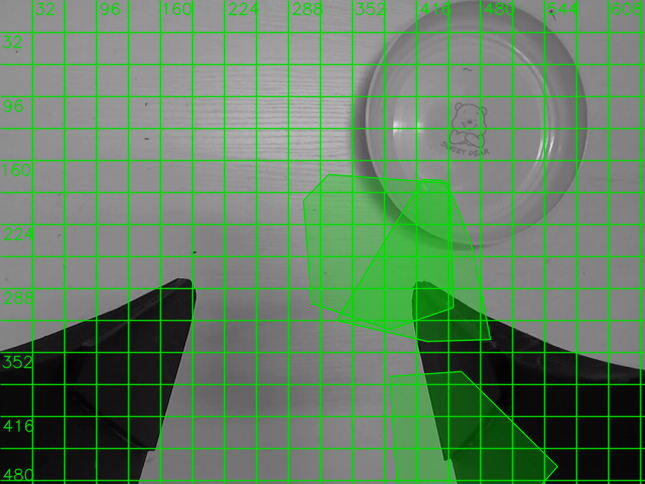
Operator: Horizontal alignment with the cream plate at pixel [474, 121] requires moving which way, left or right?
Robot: right
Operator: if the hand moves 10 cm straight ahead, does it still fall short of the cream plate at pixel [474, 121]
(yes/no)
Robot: Yes.
